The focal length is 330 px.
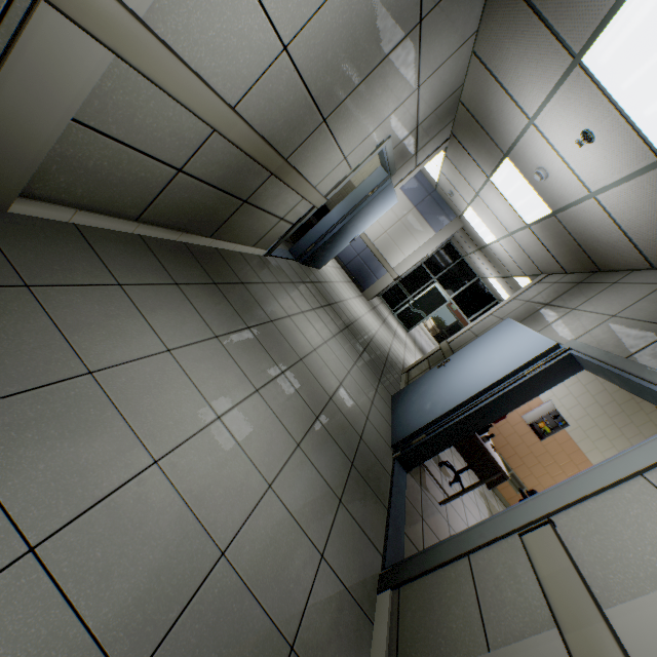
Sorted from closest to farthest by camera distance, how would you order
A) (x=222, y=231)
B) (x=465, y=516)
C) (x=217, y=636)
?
1. (x=217, y=636)
2. (x=222, y=231)
3. (x=465, y=516)

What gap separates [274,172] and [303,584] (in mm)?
2994

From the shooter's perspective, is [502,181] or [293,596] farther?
[502,181]

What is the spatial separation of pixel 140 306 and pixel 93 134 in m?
0.91

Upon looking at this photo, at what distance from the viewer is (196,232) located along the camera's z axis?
9.90ft

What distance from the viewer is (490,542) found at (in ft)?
6.06

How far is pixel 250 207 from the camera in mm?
3283

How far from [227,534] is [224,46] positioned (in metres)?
2.43

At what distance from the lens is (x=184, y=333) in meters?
2.18

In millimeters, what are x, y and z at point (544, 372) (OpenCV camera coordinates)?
(2085, 421, 3170)

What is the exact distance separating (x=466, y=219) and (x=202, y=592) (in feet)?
28.9

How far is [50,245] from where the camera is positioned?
69.3 inches

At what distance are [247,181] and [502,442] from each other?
265 inches

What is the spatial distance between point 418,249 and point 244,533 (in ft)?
28.6

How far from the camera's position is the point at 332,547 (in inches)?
79.2

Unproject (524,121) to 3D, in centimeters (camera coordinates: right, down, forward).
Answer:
(212, -224, 356)

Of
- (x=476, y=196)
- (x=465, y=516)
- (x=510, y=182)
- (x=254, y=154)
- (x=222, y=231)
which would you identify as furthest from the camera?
(x=476, y=196)

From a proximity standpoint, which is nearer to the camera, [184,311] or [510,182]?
[184,311]

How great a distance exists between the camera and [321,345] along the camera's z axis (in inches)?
163

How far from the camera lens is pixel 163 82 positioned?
1.61 metres

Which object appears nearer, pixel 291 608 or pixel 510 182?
pixel 291 608

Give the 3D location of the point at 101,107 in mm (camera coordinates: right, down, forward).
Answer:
(-1086, -1056, 1568)

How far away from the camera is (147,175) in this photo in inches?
82.3
